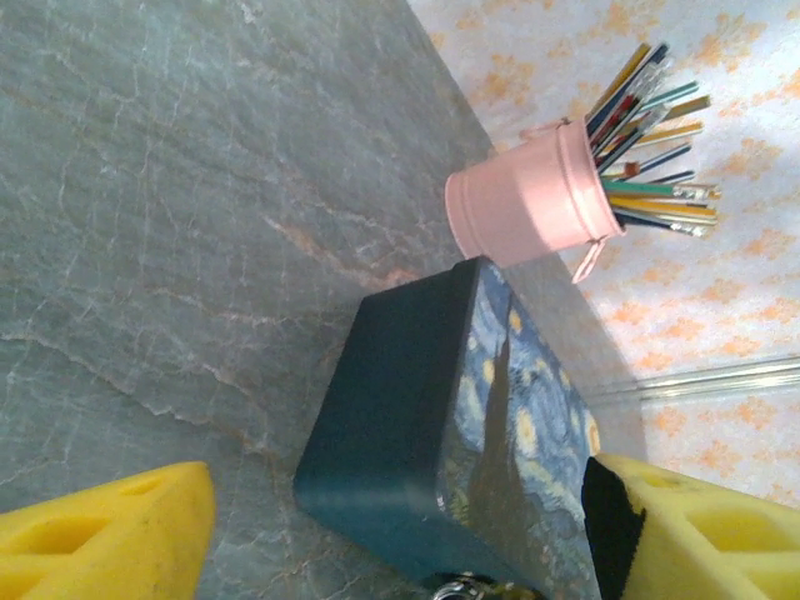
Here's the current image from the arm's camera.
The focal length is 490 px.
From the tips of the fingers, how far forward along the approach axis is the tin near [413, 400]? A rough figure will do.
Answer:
0.09 metres.
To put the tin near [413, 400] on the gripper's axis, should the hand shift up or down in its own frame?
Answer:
Down.
